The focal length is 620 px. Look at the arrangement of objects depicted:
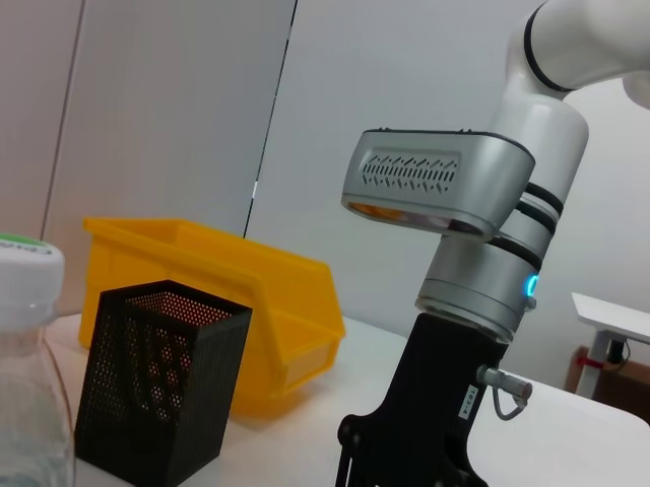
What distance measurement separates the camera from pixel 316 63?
91.5 cm

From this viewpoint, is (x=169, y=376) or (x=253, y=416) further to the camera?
(x=253, y=416)

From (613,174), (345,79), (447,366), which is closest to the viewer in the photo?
(447,366)

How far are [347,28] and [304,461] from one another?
64.5 cm

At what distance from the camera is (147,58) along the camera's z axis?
65.7cm

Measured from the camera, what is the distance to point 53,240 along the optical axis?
605mm

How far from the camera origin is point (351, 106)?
0.904 m

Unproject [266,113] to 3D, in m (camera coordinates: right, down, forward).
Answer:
(-0.077, -0.200, 0.926)

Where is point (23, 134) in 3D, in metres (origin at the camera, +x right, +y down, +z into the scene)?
(-0.255, -0.097, 0.542)

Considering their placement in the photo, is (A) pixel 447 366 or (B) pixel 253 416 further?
(B) pixel 253 416

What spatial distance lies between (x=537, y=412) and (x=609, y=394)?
1770mm

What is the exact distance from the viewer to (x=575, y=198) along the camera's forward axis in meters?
2.546

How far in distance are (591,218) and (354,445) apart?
2.433m

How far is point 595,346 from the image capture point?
6.837ft

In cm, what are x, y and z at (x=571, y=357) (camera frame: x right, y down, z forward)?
(105.1, 46.4, 259.3)

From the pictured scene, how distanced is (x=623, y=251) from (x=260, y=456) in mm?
2413

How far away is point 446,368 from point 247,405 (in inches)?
8.52

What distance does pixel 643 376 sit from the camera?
2.261 meters

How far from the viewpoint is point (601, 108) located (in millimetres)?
2494

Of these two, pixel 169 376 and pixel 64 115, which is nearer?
pixel 169 376

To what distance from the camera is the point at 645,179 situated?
246.5 centimetres

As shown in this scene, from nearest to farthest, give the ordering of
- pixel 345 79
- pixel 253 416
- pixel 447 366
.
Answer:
pixel 447 366, pixel 253 416, pixel 345 79

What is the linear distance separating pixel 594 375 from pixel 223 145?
172.1cm
